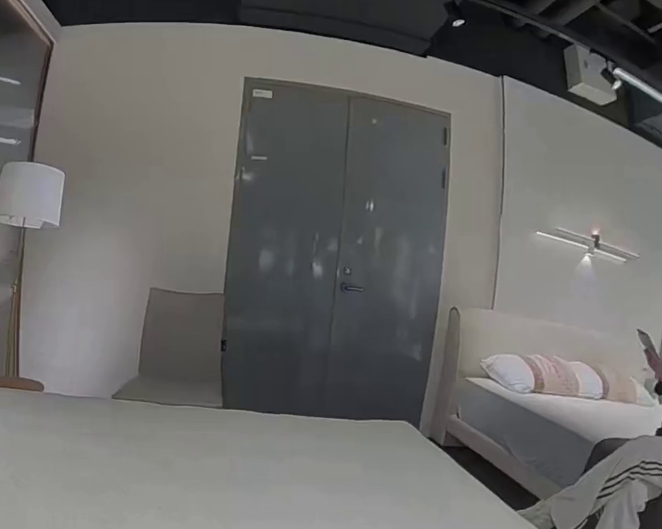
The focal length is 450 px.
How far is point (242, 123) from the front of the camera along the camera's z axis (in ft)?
9.65

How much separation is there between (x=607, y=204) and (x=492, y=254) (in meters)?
1.34

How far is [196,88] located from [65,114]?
90.2cm

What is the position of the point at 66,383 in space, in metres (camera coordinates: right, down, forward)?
(-1.698, 0.708, 2.508)

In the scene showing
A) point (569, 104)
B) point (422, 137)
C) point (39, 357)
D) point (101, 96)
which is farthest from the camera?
point (569, 104)

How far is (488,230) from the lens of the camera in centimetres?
328.7

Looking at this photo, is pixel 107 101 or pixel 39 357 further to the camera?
pixel 107 101

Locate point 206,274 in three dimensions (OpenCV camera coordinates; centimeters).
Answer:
(-78.1, 5.2, 281.4)

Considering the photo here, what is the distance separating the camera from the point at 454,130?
328.7 cm

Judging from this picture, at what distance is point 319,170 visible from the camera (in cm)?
303.4

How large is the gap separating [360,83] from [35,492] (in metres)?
3.15

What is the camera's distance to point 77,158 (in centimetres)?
267.7

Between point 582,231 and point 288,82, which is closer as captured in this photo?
point 288,82

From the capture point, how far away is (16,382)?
170.6 cm

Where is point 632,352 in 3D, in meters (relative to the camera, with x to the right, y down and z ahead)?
(2.549, 0.546, 3.300)

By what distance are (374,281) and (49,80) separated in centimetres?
266.4

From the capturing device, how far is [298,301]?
9.651 ft

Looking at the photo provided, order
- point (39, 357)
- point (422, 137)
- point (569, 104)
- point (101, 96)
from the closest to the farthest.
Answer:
point (39, 357) → point (101, 96) → point (422, 137) → point (569, 104)

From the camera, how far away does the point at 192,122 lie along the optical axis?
287.2cm

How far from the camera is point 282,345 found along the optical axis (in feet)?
9.51

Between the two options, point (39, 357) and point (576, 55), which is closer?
point (39, 357)

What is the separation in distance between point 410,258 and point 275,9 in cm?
192.9

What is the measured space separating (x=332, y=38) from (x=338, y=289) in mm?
1818
